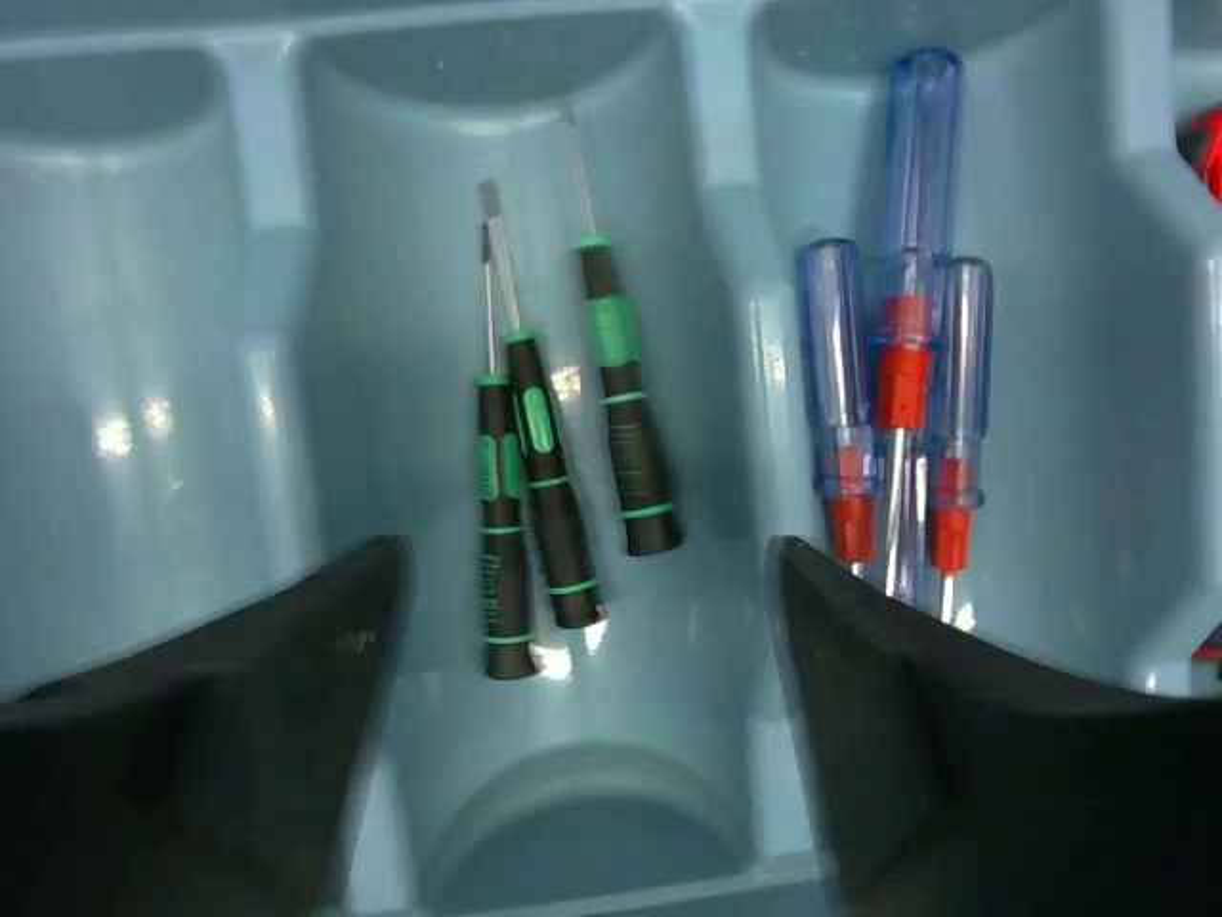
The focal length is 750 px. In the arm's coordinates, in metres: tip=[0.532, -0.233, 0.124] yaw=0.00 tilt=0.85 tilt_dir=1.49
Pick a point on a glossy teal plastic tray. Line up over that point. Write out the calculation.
Glossy teal plastic tray: at (243, 319)
Going straight down, the gripper lands at: (574, 507)
Error right in the image ≈ -0.081 m
Error up in the image ≈ 0.051 m
Image right, in the arm's axes = (cos(yaw), sin(yaw)) = (cos(0.00), sin(0.00)) = (1.000, 0.000)
Image up, in the arm's axes = (-sin(yaw), cos(yaw)) = (0.000, 1.000)
Move = error right * image right + error up * image up = -0.081 * (1.000, 0.000) + 0.051 * (0.000, 1.000) = (-0.081, 0.051) m
Goal = tip + move = (0.532, -0.233) + (-0.081, 0.051) = (0.451, -0.182) m
Length of the move = sqrt((-0.081)^2 + 0.051^2) = 0.096 m
Already lined up (within 0.02 m)? 0.096 >= 0.02, so no
